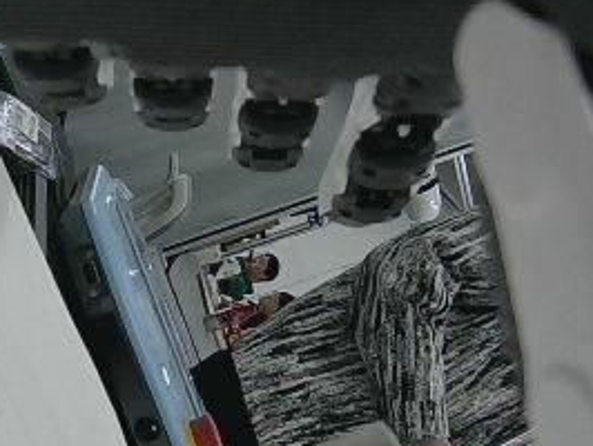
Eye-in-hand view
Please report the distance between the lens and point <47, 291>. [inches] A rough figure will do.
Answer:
19 in.
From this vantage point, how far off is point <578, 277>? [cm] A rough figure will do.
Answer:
9 cm.
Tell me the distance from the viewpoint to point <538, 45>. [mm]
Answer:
84 mm.
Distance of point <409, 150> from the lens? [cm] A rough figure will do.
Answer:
18 cm.
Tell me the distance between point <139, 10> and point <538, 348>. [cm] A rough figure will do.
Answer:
5 cm.
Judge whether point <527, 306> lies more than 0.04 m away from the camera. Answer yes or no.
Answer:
Yes.
